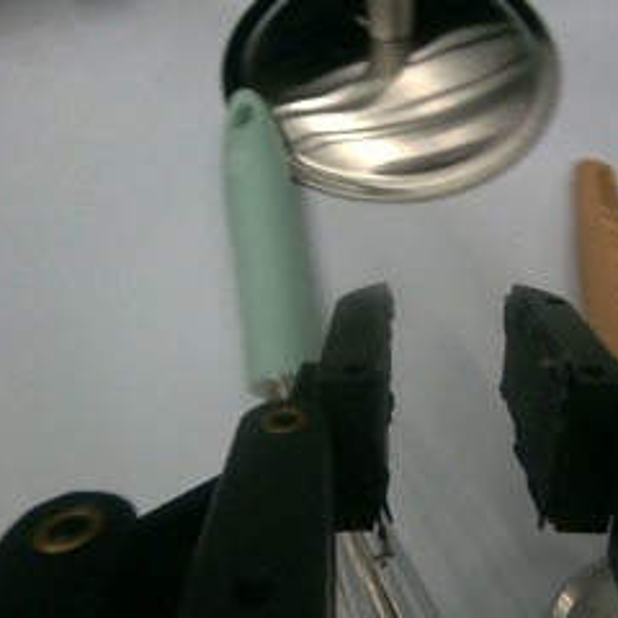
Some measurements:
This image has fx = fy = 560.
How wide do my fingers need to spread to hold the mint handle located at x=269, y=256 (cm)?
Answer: 2.8 cm.
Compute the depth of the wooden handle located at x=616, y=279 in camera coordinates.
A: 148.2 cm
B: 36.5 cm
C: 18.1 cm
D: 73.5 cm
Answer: C: 18.1 cm
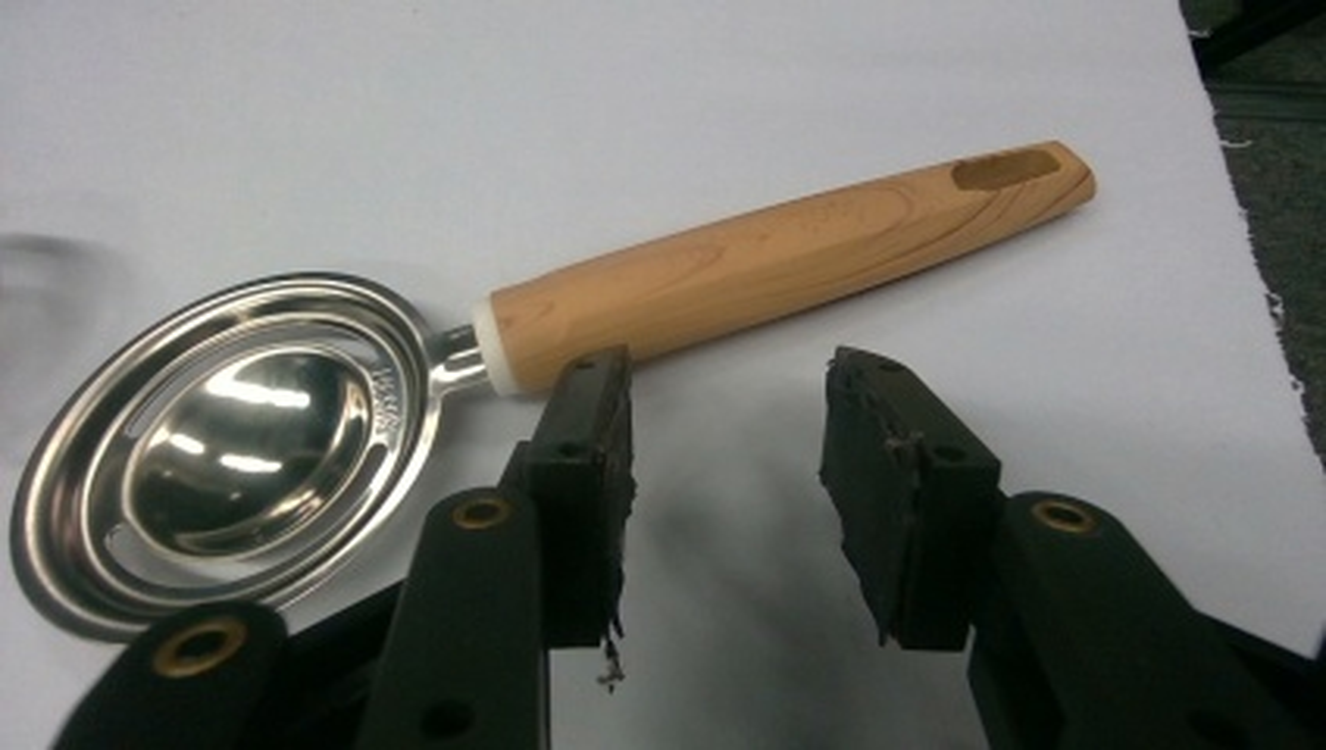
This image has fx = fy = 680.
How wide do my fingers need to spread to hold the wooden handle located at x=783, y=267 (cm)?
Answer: 2.0 cm.
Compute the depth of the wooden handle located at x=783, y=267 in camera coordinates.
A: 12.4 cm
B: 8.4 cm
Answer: A: 12.4 cm
